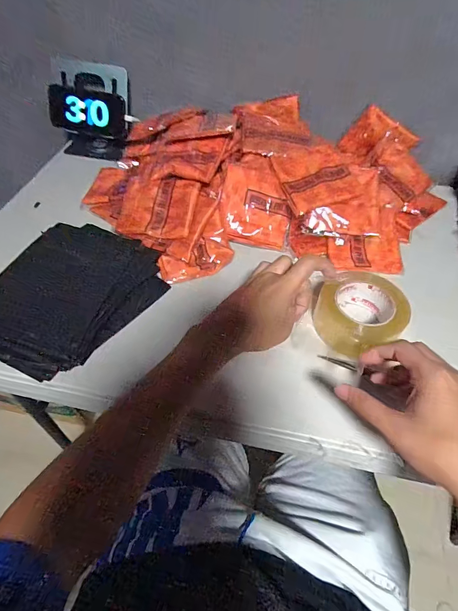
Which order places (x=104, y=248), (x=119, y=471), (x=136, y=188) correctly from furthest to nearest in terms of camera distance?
(x=136, y=188)
(x=104, y=248)
(x=119, y=471)

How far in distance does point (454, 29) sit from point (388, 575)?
87.0 centimetres

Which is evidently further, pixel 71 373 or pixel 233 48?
pixel 233 48

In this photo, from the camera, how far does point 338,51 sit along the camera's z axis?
0.71m

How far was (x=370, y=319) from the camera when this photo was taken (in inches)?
20.77

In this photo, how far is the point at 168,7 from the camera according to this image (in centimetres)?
67.7

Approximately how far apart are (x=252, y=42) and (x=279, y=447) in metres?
0.76

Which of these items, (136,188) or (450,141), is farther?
(450,141)

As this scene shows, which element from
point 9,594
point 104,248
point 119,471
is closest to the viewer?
point 9,594

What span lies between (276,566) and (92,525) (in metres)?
0.22

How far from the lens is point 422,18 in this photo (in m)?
0.65

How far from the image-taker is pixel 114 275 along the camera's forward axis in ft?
1.80

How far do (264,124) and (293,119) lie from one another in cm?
5.7

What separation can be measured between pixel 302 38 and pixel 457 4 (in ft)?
0.87

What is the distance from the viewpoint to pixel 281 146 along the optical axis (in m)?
0.62

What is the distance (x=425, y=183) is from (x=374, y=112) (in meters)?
0.17

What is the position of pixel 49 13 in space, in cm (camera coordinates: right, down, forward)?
(-32.2, -52.4, 63.7)

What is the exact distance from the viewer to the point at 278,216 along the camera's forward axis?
60.2cm

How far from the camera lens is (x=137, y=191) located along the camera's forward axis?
612 mm

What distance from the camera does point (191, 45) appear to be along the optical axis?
2.346 ft

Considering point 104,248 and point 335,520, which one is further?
point 104,248

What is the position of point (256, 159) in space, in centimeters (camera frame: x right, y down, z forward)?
(4.6, -25.0, 60.6)

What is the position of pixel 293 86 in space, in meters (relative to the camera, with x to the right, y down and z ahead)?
(0.138, -0.468, 0.760)
